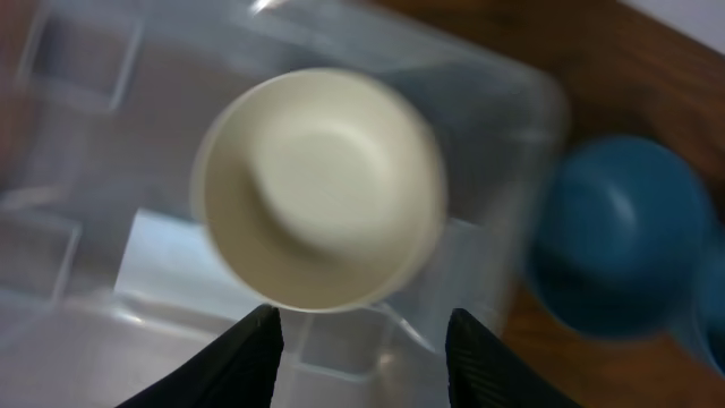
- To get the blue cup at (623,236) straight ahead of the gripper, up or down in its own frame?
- Down.
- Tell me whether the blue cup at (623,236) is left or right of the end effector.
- Right.
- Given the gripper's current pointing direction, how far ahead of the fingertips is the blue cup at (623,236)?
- Approximately 9.4 inches.
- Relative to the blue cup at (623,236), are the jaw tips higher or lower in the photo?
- Lower.
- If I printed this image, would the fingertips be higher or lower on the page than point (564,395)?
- Higher.
